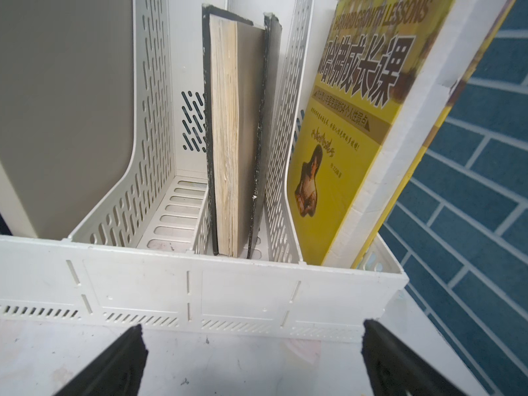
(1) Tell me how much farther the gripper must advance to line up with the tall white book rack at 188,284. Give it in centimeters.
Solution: 7
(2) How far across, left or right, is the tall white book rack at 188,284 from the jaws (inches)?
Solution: 2 to the left
